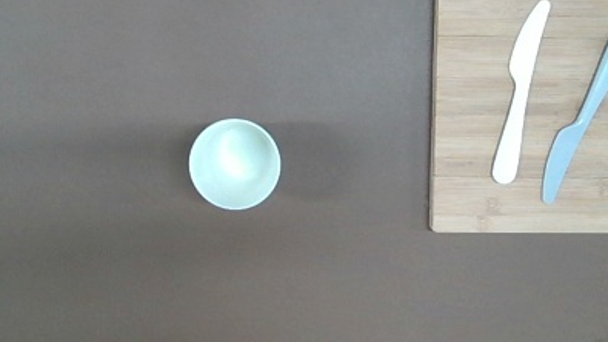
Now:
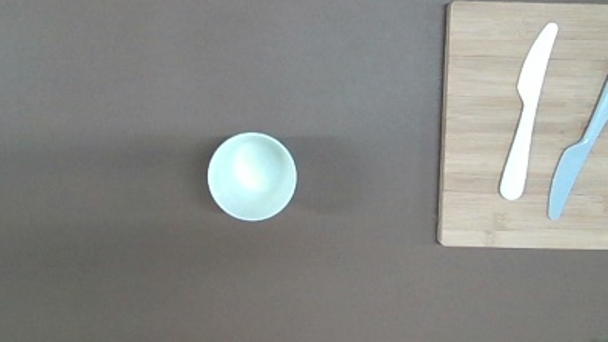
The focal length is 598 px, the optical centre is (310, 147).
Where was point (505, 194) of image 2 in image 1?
[498, 178]
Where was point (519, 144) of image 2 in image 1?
[511, 126]
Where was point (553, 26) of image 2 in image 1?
[545, 4]
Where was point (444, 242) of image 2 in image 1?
[435, 228]
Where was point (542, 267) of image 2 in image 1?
[537, 252]
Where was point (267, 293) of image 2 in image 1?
[255, 283]
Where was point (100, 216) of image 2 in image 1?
[83, 208]
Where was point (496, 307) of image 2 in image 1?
[490, 294]
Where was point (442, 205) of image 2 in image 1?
[433, 190]
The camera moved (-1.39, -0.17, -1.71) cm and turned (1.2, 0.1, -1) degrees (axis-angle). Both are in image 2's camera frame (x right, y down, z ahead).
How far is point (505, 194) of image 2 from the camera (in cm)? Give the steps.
Same point in image 1: (498, 178)
Lens distortion: small
With the camera's turn undone = (498, 178) rotated by (-1.2, -0.1, 1) degrees = (496, 194)
Parallax in x = 496 - 505 = -9 px, too small to triangulate
Depth by eye ≈ 57.8 cm
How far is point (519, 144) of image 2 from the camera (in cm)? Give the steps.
Same point in image 1: (511, 126)
Lens distortion: small
With the camera's turn undone = (511, 126) rotated by (-1.2, -0.1, 1) degrees = (510, 142)
Parallax in x = 510 - 519 = -9 px, too small to triangulate
Depth by eye ≈ 57.3 cm
